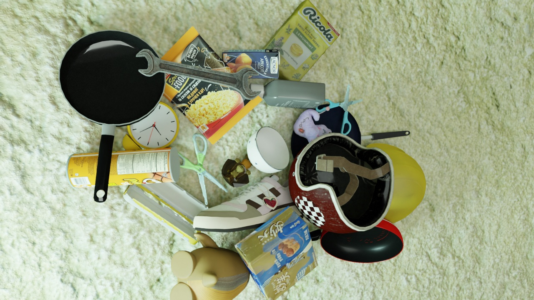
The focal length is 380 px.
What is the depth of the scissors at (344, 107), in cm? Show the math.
Opposite edges: (320, 113), (349, 84)
Actual span parallel to the image plane ~ 10.5 cm
Span in pixels = sqrt((349 - 320)**2 + (113 - 84)**2) = 41 px
Depth = focal length * actual span / span in pixels = 380 * 10.5 / 41 = 97.3 cm
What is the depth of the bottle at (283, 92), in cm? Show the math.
Opposite edges: (251, 90), (325, 97)
Actual span parallel to the image plane ~ 17.6 cm
Span in pixels = sqrt((325 - 251)**2 + (97 - 90)**2) = 74 px
Depth = focal length * actual span / span in pixels = 380 * 17.6 / 74 = 90.4 cm
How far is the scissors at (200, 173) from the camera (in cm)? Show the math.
Opposite edges: (202, 134), (225, 192)
Actual span parallel to the image plane ~ 15.0 cm
Span in pixels = sqrt((225 - 202)**2 + (192 - 134)**2) = 62 px
Depth = focal length * actual span / span in pixels = 380 * 15.0 / 62 = 91.9 cm
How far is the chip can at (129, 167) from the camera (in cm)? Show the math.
Opposite edges: (66, 171), (179, 164)
Actual span parallel to the image plane ~ 23.9 cm
Span in pixels = sqrt((179 - 66)**2 + (171 - 164)**2) = 113 px
Depth = focal length * actual span / span in pixels = 380 * 23.9 / 113 = 80.4 cm
